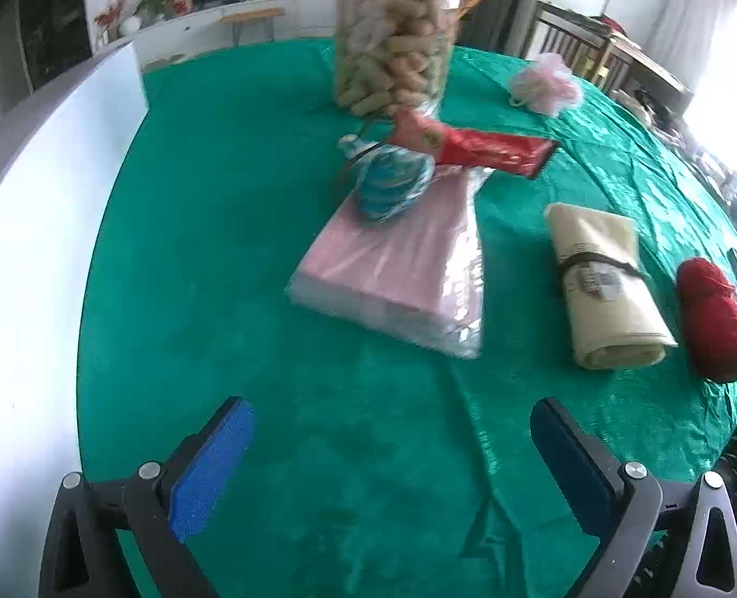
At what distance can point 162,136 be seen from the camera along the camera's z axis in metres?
0.253

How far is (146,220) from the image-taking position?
0.634 feet

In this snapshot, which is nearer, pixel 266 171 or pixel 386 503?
pixel 386 503

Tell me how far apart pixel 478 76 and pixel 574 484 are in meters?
0.522

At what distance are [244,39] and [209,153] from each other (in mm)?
2585

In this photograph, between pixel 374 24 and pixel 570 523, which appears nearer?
pixel 570 523

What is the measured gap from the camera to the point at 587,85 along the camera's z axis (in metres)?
0.530

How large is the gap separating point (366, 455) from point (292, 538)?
50mm

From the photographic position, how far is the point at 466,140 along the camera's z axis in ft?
0.628

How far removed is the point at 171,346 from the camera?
0.486 ft

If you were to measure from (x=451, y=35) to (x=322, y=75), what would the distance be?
7.23 inches

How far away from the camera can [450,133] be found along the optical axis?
188 mm

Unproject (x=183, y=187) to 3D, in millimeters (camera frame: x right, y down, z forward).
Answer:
(-142, -84, 212)

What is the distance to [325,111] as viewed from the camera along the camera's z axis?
28.1 centimetres

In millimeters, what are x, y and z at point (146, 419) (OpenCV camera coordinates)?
(-111, 59, 127)

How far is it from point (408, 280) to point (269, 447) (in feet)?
0.342

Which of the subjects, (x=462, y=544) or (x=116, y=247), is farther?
(x=116, y=247)

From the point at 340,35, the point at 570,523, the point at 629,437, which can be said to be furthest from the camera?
the point at 340,35

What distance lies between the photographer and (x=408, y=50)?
213 millimetres

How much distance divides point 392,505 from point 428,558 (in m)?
0.029

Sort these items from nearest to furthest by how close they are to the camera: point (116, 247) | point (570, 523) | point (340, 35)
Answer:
point (570, 523)
point (116, 247)
point (340, 35)

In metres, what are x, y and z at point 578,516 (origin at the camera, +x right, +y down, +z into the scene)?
(0.057, 0.061, 0.062)

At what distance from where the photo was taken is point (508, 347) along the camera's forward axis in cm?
16.2
